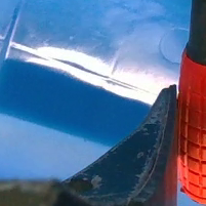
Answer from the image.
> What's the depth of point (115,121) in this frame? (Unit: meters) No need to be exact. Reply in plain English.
0.21 m from the camera.
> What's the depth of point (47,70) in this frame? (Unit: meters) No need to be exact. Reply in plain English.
0.20 m from the camera.
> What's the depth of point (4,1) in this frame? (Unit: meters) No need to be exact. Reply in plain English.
0.16 m from the camera.
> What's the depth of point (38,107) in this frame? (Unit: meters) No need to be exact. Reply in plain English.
0.21 m from the camera.
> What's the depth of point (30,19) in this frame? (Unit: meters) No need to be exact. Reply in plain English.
0.18 m from the camera.
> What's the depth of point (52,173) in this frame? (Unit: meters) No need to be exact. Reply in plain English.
0.22 m from the camera.
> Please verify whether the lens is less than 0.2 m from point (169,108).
yep
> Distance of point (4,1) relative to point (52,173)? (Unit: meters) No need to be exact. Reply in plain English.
Around 0.09 m.
